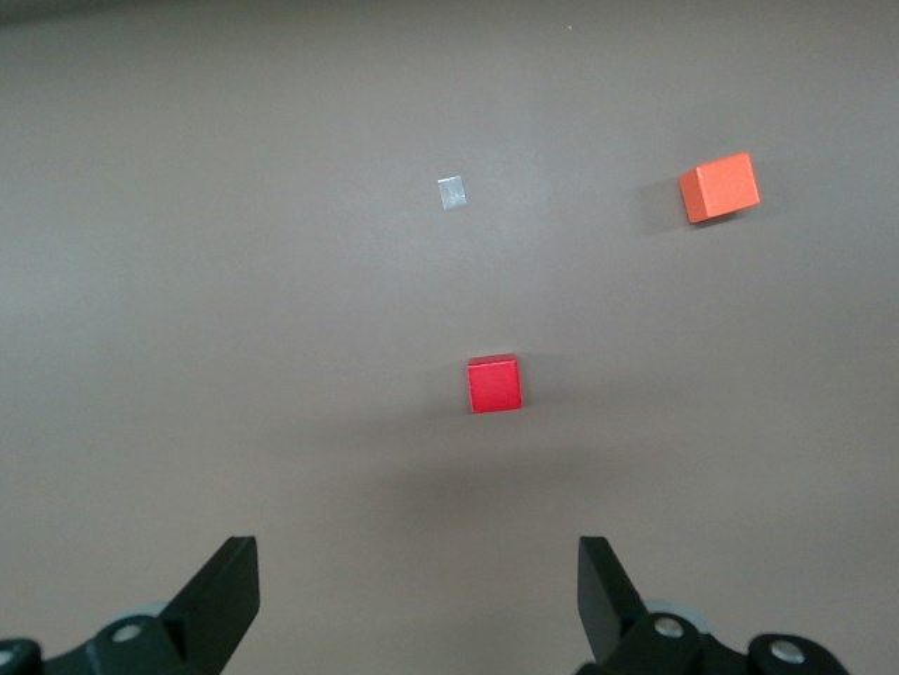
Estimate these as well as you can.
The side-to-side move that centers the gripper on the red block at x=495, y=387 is 5.0 cm right.
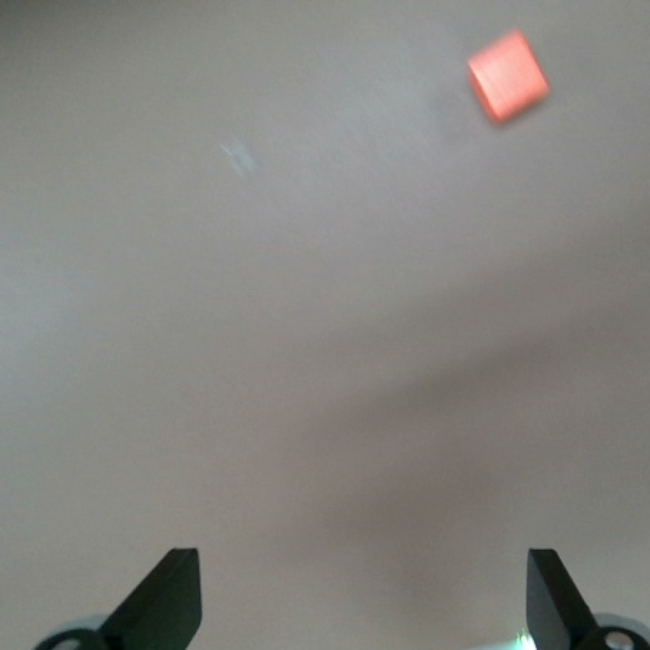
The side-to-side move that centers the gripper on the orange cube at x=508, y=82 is 10.1 cm right.
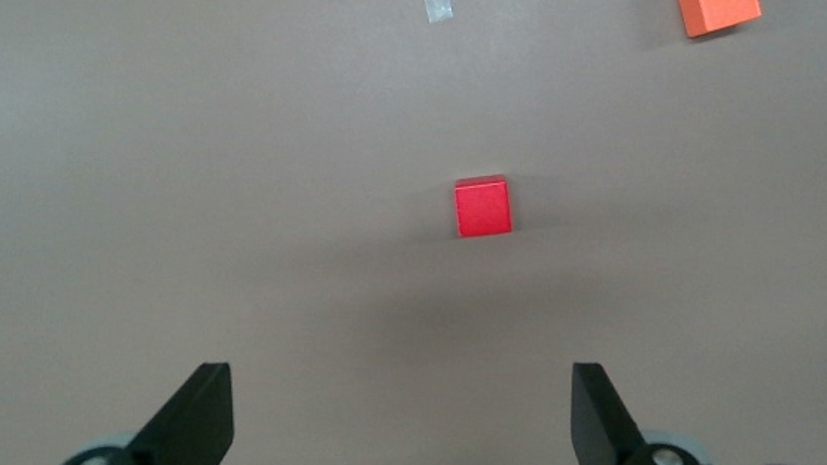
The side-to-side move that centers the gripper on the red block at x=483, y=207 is 5.0 cm right.
